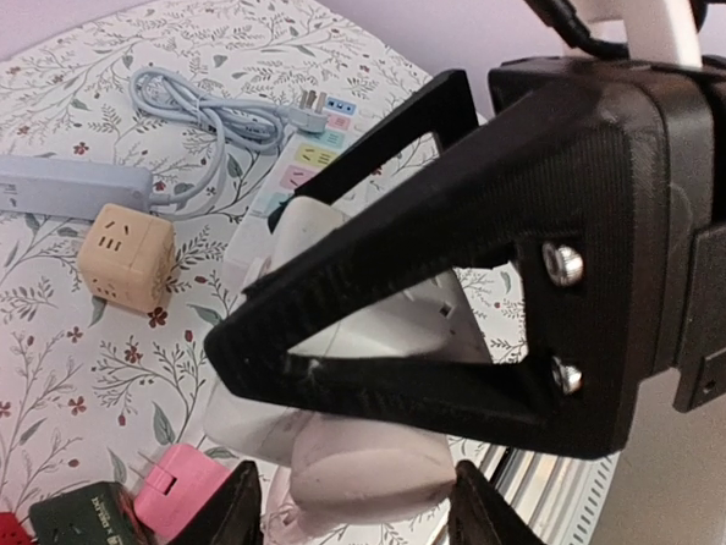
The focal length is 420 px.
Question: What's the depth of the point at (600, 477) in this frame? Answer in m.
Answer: 0.362 m

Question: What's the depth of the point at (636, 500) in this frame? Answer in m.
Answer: 0.365 m

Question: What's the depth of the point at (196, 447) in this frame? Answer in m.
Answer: 0.260 m

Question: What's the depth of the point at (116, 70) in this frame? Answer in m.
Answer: 0.397 m

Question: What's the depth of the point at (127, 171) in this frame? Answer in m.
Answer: 0.294 m

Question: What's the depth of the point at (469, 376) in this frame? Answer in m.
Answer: 0.075 m

